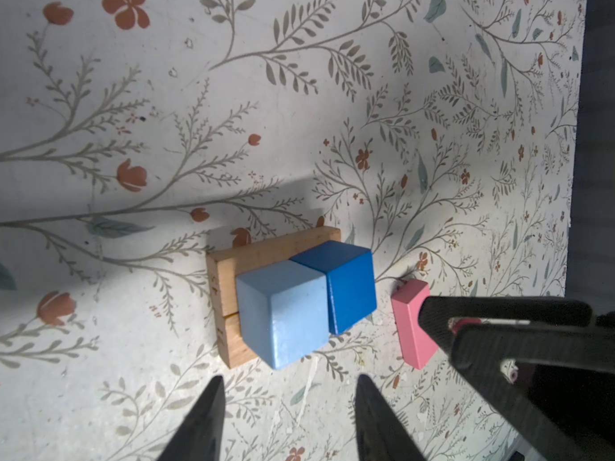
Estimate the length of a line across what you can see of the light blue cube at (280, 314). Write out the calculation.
Physical size ≈ 3.9 cm
Edges: (240, 319), (327, 309)
Size in pixels = sqrt((327 - 240)^2 + (319 - 309)^2) = 88 px
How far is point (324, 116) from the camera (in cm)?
17.6
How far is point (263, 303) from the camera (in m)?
0.117
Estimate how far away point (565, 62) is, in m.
0.398
